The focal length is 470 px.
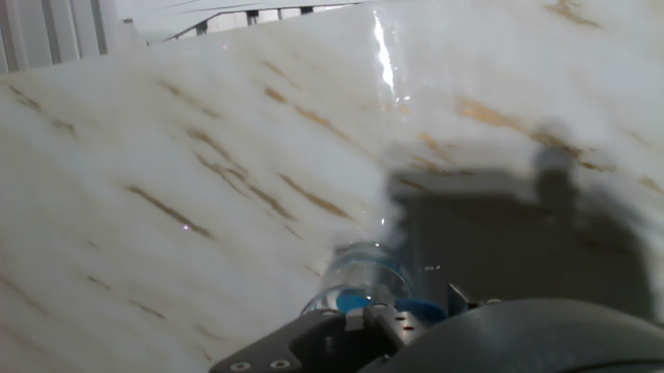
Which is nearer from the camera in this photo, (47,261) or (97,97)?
(97,97)

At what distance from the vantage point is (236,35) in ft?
1.271

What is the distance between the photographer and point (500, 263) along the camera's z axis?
38.8cm

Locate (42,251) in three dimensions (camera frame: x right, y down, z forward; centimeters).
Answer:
(-27.7, 5.9, 44.0)

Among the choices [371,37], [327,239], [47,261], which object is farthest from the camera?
[47,261]

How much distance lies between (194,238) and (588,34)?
14.20 inches

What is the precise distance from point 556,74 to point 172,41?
0.310 m

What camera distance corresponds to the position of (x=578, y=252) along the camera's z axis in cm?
37.9

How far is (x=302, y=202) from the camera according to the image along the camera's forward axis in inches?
15.80

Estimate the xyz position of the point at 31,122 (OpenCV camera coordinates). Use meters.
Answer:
(-0.275, -0.059, 0.422)

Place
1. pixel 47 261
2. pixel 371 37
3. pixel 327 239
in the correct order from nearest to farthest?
pixel 371 37
pixel 327 239
pixel 47 261

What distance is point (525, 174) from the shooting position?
37.5cm

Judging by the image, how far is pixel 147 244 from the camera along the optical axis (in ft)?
1.396

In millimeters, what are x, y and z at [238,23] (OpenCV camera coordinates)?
(-82, -135, 386)

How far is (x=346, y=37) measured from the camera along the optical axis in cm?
37.6

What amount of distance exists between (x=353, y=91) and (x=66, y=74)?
25.2 cm

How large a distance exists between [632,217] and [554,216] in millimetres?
58

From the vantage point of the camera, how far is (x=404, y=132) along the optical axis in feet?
1.253

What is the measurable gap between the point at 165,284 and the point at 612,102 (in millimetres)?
404

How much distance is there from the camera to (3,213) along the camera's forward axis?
1.441 ft

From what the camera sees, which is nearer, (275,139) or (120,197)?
(275,139)

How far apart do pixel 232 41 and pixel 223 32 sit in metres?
0.011

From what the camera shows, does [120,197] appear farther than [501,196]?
Yes
